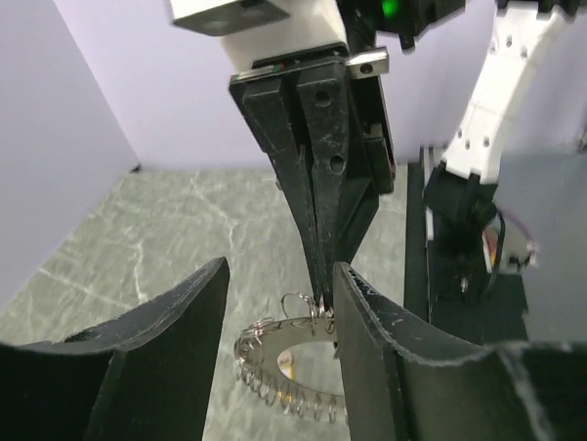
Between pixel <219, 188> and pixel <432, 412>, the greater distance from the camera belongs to pixel <219, 188>.
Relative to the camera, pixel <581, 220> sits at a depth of fifty-eight centimetres.
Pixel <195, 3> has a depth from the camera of fifteen centimetres.
